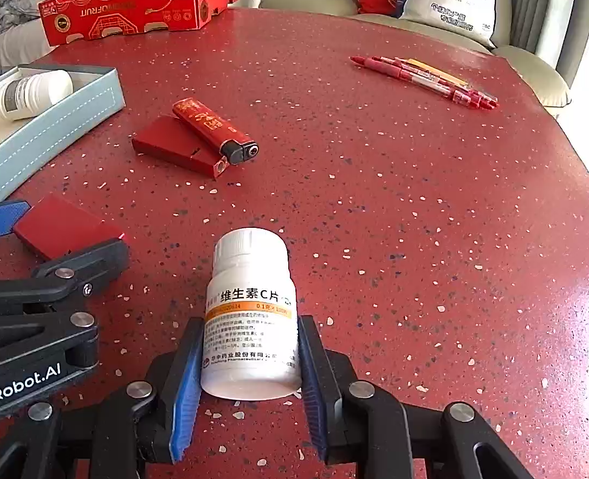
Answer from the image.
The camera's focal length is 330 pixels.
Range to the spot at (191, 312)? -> Around 13.2 cm.
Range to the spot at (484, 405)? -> Around 11.3 cm.
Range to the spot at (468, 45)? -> Around 78.0 cm.
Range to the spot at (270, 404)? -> Around 11.1 cm.
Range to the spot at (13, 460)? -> Around 3.9 cm.
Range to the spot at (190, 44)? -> Around 33.9 cm.
